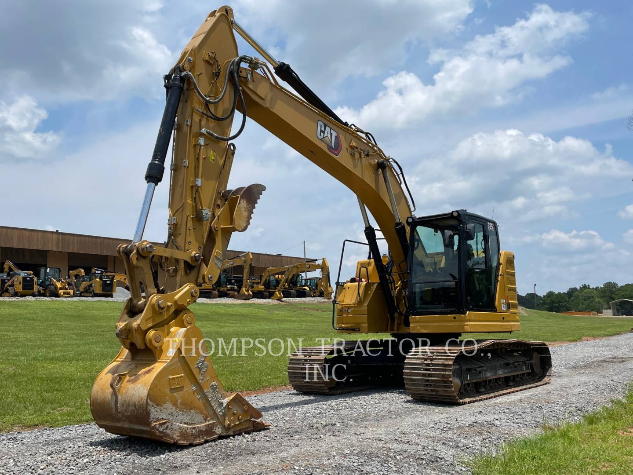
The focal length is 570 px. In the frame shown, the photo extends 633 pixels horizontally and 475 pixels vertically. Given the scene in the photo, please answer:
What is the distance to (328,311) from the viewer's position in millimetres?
48156

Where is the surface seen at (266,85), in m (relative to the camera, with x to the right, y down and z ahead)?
(-0.76, -2.29, 8.57)

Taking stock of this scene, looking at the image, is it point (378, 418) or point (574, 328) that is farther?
point (574, 328)

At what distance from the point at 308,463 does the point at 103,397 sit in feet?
8.26

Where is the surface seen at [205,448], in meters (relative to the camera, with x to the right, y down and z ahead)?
(-1.23, 2.33, 6.27)

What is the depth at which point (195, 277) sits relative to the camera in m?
7.18

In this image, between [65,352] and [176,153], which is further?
[65,352]

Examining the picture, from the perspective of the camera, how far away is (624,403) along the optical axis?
8844mm

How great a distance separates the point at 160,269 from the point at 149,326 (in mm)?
848

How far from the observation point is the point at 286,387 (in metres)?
12.4

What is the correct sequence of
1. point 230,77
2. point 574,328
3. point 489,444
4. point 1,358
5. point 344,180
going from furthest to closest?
point 574,328 → point 1,358 → point 344,180 → point 230,77 → point 489,444

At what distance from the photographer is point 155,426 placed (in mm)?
6004

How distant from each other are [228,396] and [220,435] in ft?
1.47

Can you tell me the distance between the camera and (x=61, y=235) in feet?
178

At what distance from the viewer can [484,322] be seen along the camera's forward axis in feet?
33.6

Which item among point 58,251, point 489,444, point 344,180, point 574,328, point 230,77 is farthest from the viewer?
point 58,251

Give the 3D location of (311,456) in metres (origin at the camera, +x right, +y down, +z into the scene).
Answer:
(-0.05, 2.24, 5.80)

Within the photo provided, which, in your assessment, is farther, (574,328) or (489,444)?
(574,328)

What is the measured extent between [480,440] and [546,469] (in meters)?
1.27

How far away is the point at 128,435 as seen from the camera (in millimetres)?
6398

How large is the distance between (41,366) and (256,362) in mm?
5531

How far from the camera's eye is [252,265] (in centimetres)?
6938

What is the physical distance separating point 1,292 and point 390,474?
153ft
